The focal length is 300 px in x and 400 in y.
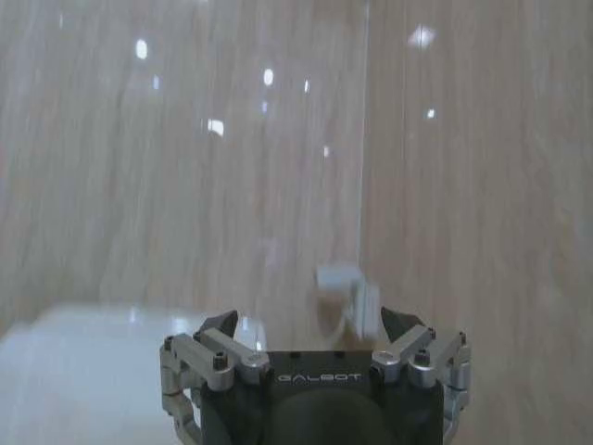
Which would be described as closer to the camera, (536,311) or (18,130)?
(536,311)

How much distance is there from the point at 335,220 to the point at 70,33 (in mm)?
831

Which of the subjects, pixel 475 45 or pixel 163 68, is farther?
pixel 163 68

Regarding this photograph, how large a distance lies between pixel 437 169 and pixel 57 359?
62.4cm

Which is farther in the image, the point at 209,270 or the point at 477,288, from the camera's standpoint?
the point at 209,270

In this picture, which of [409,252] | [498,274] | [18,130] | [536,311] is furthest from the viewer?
[18,130]

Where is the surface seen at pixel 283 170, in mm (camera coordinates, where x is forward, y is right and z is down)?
(867, -48, -125)

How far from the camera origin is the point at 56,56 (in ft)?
2.642

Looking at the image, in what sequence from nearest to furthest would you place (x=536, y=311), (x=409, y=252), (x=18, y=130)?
(x=536, y=311) → (x=409, y=252) → (x=18, y=130)

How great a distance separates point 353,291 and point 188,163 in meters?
0.512

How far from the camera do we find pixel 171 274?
0.780 m

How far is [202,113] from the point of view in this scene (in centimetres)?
85.2

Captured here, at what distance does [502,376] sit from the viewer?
0.353m

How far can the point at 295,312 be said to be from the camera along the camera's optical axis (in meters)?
0.819

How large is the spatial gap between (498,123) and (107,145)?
2.868ft

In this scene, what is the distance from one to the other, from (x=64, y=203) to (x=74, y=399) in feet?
1.736

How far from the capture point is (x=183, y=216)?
805 millimetres

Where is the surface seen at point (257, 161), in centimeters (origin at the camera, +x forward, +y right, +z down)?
(85.9, -12.1, -14.2)

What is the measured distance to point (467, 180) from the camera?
44.8cm

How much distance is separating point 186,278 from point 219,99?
0.392m

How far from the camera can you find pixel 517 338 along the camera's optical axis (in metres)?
0.338

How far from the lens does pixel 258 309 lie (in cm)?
80.6

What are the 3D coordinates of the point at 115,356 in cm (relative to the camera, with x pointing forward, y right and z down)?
(42.3, -26.2, 13.6)
